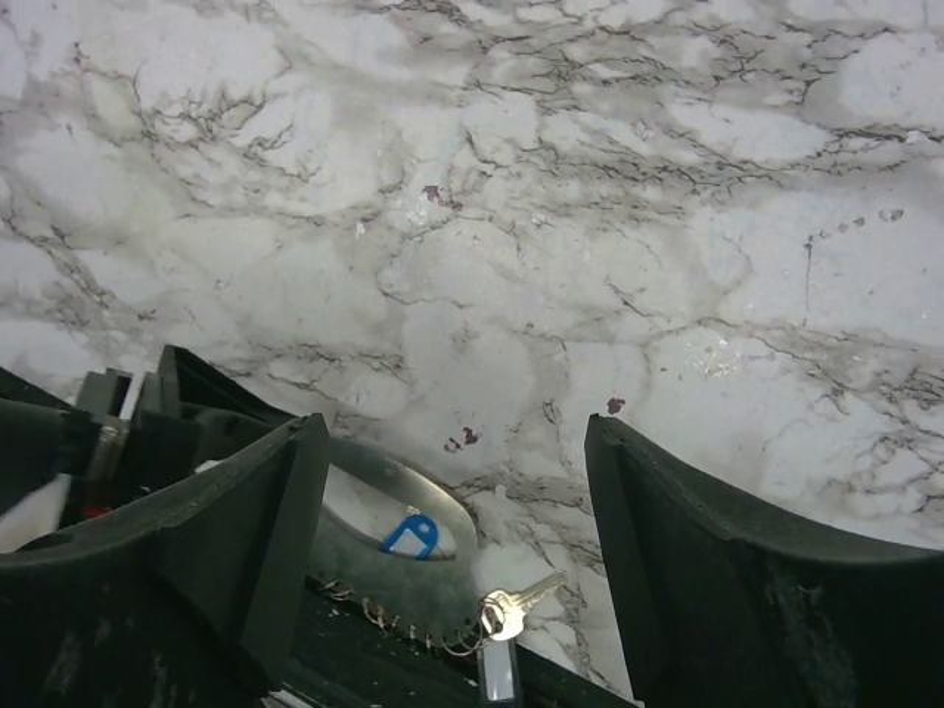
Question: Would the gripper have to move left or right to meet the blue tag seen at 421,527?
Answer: left

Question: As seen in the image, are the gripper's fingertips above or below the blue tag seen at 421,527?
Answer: above

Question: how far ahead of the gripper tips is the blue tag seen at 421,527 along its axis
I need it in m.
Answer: 0.055

